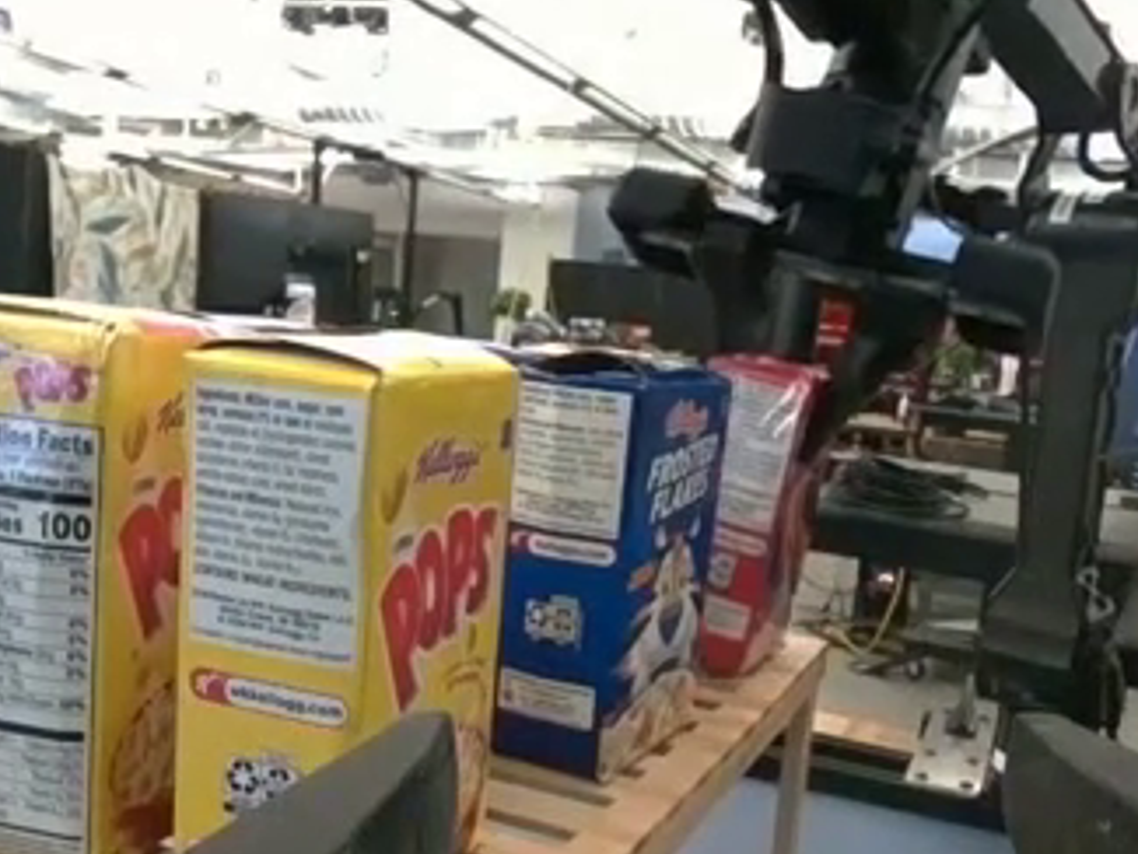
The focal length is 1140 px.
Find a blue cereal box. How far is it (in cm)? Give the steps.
Pixel: (618, 418)
Endpoints: (598, 775), (623, 355)
Size in pixels = √((623 - 598)² + (775 - 355)²) = 421 px
True size ≈ 12.2 cm
Depth = focal length × true size / size in pixels = 1140 × 12.2 / 421 = 33.0 cm
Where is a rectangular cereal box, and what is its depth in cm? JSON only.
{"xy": [68, 418], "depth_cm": 22.4}
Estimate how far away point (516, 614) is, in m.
0.34
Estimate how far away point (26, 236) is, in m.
5.08
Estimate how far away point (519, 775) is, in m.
0.34
